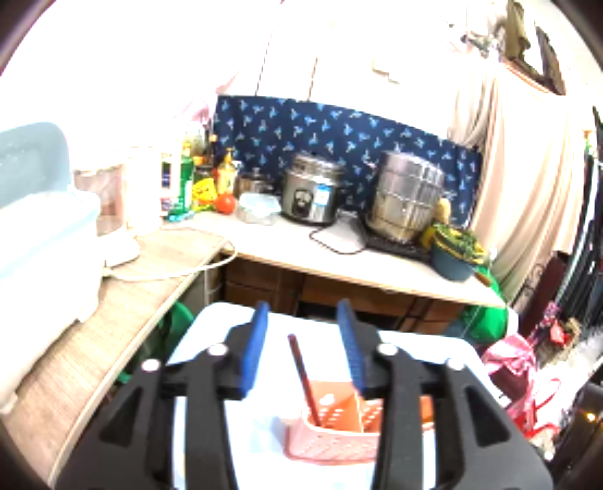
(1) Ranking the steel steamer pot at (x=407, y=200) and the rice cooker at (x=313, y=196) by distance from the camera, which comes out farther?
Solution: Looking at the steel steamer pot at (x=407, y=200) and the rice cooker at (x=313, y=196), the one further back is the rice cooker.
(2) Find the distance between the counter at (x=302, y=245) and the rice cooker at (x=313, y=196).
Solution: From the counter at (x=302, y=245) to the rice cooker at (x=313, y=196) it is 8.5 in.
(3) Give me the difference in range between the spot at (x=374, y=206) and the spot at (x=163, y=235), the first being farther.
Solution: The range offset of the spot at (x=374, y=206) beyond the spot at (x=163, y=235) is 11.8 in.
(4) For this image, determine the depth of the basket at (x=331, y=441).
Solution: The basket at (x=331, y=441) appears at a camera distance of 6.5 in.
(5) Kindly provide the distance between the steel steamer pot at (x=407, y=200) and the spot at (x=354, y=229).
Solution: The estimated distance from the spot at (x=354, y=229) to the steel steamer pot at (x=407, y=200) is 11.5 in.
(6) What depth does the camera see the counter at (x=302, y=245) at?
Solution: The camera is separated from the counter at (x=302, y=245) by 29.0 in.
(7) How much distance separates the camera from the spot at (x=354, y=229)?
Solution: The distance from the camera to the spot at (x=354, y=229) is 38.4 in.
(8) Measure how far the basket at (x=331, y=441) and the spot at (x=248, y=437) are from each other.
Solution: From the basket at (x=331, y=441) to the spot at (x=248, y=437) it is 5.6 in.
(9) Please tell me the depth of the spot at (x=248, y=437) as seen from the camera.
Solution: In this image, the depth of the spot at (x=248, y=437) is roughly 9.0 in.
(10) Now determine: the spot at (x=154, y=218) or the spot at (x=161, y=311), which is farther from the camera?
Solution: As for the spot at (x=154, y=218) and the spot at (x=161, y=311), the farther away is the spot at (x=154, y=218).
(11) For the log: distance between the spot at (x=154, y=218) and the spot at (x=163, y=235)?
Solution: distance from the spot at (x=154, y=218) to the spot at (x=163, y=235) is roughly 2.3 in
